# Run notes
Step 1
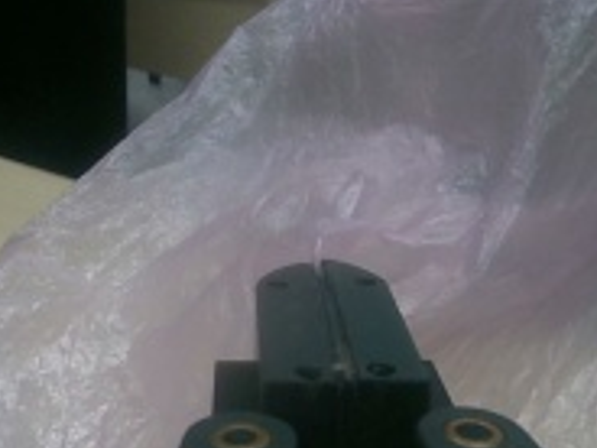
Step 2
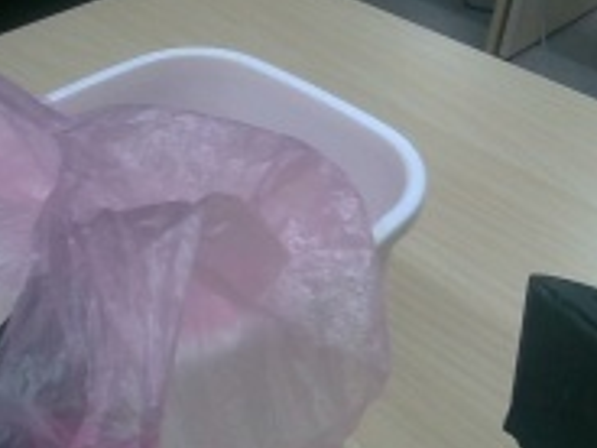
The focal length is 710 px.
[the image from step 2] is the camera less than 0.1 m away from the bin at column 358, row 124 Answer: No
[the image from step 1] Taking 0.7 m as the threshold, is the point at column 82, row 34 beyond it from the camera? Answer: Yes
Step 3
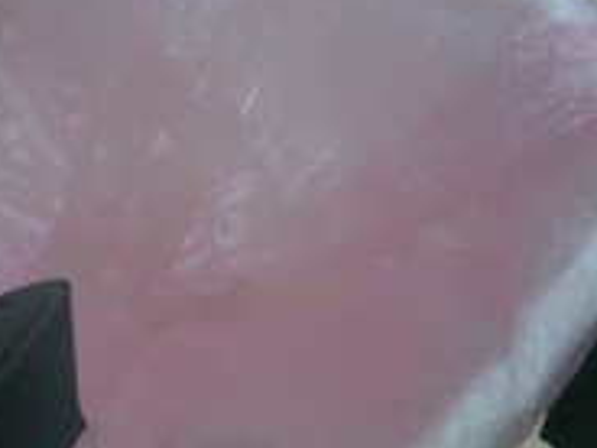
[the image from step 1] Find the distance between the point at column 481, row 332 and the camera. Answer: 0.178 m
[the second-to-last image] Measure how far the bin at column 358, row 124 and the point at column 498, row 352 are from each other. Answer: 0.184 m
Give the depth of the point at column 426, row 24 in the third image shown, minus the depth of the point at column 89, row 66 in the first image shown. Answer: -1.319 m
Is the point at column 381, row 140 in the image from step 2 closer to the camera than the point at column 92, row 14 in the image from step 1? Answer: Yes
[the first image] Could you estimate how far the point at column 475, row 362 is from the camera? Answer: 0.177 m
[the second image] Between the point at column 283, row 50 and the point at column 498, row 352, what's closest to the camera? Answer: The point at column 498, row 352
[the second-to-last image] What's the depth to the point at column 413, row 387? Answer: 0.349 m
